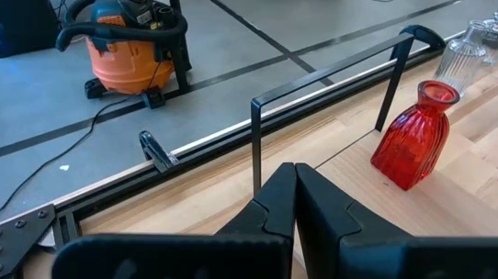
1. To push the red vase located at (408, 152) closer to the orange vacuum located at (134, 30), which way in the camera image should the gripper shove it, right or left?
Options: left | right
left
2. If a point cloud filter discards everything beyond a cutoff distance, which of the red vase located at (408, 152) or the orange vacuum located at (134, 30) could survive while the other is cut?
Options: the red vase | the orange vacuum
the red vase
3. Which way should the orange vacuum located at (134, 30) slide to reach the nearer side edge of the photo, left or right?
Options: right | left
left
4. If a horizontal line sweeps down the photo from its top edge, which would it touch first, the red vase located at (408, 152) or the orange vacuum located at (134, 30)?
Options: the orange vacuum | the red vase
the orange vacuum
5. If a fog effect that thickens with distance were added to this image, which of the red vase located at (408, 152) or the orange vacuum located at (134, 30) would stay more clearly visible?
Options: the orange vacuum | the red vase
the red vase
